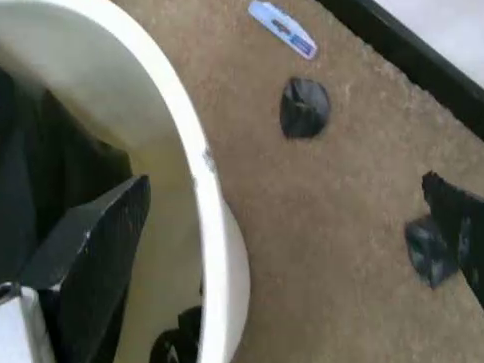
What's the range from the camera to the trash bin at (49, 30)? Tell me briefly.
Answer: About 0.186 m from the camera.
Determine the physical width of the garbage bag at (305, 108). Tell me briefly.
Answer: About 0.064 m.
